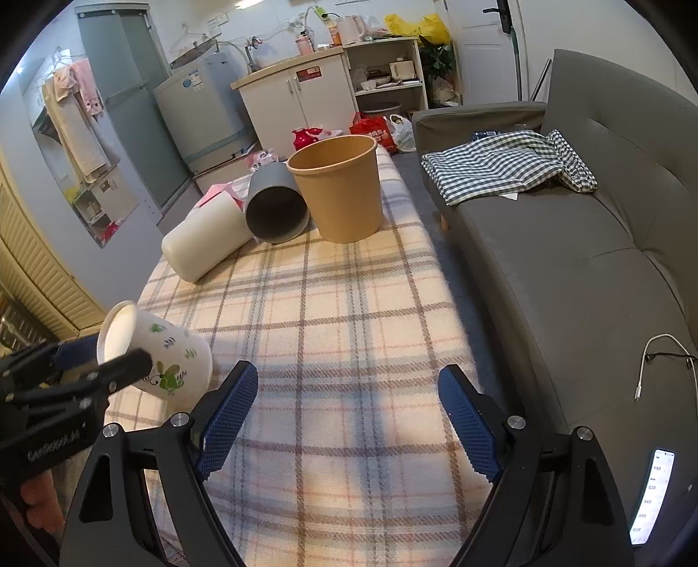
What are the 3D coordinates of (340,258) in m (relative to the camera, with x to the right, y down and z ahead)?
(-0.009, -0.032, 0.255)

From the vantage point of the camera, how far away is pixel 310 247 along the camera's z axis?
27.8cm

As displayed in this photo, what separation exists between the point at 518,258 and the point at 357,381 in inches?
17.73

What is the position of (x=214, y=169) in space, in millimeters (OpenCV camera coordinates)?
(-963, -878, 1606)

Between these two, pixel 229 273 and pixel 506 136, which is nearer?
pixel 229 273

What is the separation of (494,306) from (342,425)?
1.547ft

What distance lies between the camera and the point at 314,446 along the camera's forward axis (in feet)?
0.49

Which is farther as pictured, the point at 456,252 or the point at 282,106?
the point at 282,106

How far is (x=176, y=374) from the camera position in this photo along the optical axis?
0.519 ft

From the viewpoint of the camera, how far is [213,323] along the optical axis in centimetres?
24.1

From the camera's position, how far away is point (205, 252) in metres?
0.27

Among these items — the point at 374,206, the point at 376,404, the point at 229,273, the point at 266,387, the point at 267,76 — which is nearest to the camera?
the point at 376,404

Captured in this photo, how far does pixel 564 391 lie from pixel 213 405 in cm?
43.4

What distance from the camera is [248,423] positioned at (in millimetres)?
167

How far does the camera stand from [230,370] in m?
0.20

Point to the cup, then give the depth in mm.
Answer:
(161, 356), 147 mm

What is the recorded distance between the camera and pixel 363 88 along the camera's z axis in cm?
144.4

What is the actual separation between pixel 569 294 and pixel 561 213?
0.862ft
